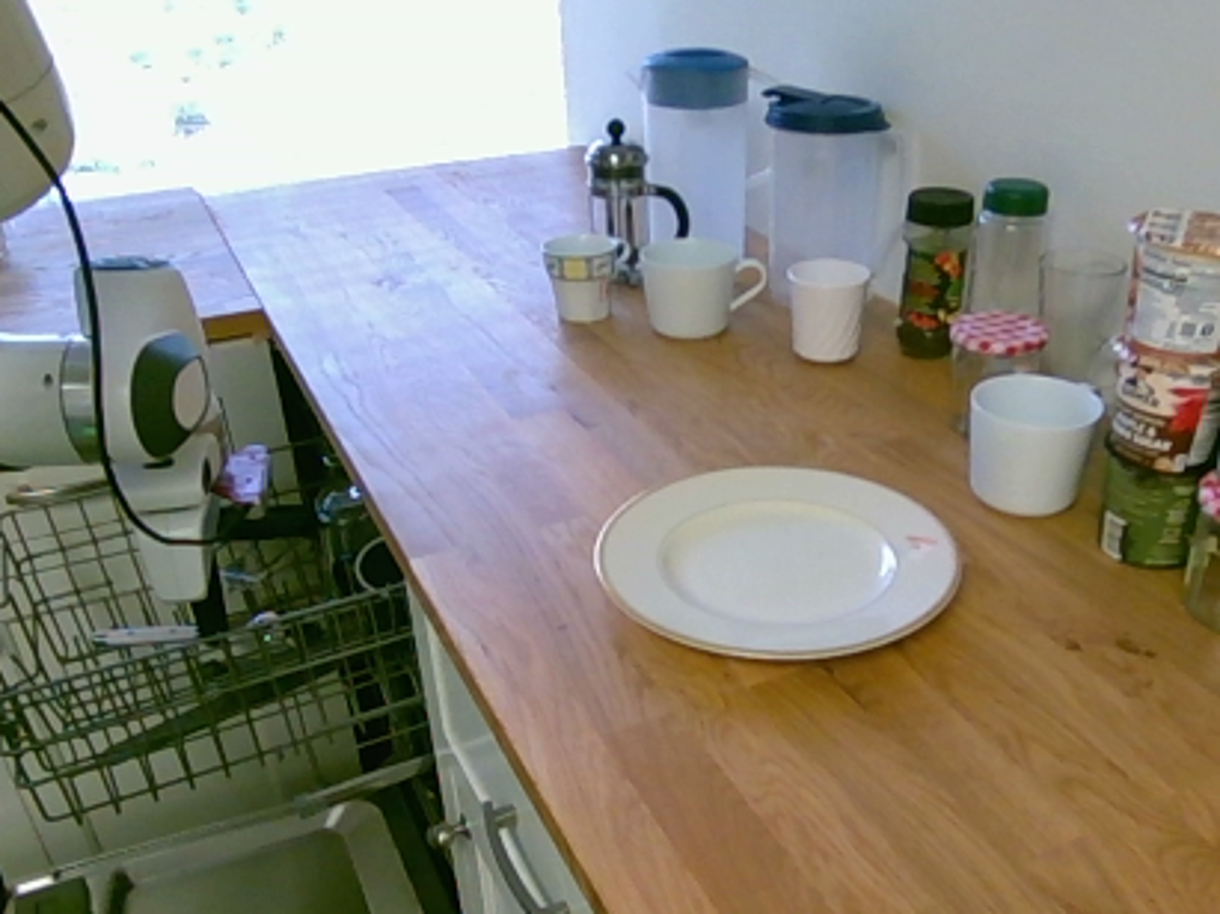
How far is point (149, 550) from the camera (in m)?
0.905
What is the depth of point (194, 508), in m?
0.916
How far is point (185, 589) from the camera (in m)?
0.926
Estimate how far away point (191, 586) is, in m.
0.926
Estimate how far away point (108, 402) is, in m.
0.802
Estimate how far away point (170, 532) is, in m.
0.906
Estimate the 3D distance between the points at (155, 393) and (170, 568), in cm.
16.2
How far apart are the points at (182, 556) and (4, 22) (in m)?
0.416
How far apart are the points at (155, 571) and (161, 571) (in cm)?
0.4
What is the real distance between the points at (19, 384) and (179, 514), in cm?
15.3
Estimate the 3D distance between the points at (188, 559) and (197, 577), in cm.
1.7
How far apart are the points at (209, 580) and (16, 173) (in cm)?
43.3
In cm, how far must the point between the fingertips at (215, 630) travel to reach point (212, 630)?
1.2
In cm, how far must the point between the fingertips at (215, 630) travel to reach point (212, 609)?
3.5
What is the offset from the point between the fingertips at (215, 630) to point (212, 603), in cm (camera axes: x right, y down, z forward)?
1.1, -2.6, -3.2
